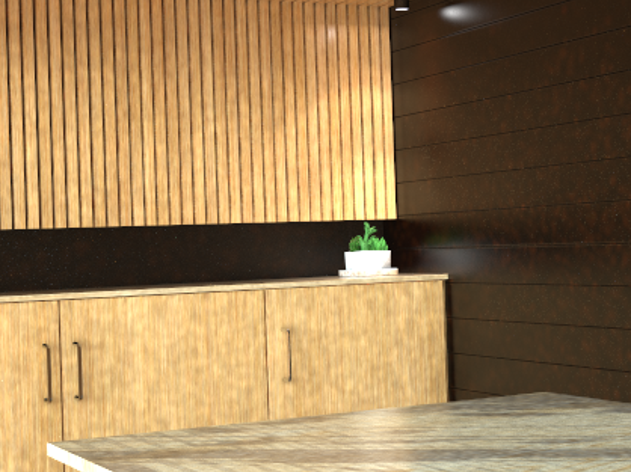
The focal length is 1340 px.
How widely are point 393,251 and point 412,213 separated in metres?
0.37

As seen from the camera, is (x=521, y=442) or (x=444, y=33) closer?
(x=521, y=442)

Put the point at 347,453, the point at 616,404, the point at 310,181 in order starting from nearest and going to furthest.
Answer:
the point at 347,453, the point at 616,404, the point at 310,181

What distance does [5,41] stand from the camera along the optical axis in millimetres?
7824

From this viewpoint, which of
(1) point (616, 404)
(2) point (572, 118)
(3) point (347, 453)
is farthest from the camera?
(2) point (572, 118)

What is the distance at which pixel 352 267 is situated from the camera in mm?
8596

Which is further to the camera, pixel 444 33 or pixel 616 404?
pixel 444 33

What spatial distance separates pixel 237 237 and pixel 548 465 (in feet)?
18.1

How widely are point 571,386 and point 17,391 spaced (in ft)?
9.80

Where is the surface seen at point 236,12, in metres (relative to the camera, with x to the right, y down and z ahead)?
(-0.50, -1.42, 8.48)

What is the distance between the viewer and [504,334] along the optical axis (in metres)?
7.84

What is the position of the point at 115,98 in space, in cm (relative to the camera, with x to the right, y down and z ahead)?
(-121, -84, 816)

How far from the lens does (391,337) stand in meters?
8.22

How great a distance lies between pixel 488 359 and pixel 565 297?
34.5 inches

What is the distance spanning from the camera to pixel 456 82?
8.23 m

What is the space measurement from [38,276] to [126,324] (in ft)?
2.95

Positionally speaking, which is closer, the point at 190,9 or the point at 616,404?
the point at 616,404

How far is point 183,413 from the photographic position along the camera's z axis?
762 cm

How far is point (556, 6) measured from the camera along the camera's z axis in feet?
23.9

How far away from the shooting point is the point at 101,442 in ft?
13.0

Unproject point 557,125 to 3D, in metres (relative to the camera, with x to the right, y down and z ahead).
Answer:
(1.33, -0.60, 7.31)

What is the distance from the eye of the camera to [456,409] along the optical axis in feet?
14.5

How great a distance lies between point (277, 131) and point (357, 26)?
0.93 metres
